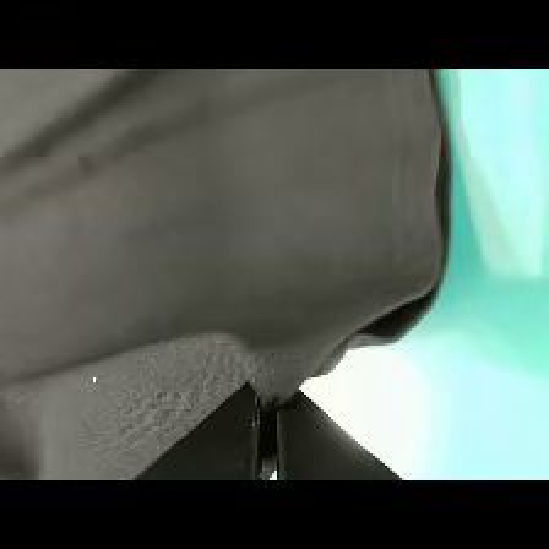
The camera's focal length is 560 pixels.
Prompt: At what distance from the camera does point column 336, row 363 appear? No need to be exact.
Response: Estimated at 27 cm.

Prompt: I want to know how far point column 390, row 109 is from the camera. No need to be exact.
Response: 23 cm or so.

Prompt: i need the depth for point column 520, row 386
No need to be exact.
Response: Depth: 23 cm.

